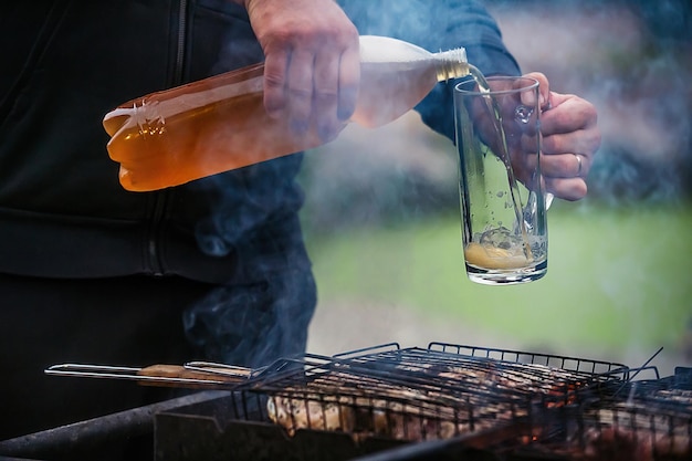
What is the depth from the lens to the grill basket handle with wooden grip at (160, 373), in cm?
169.7
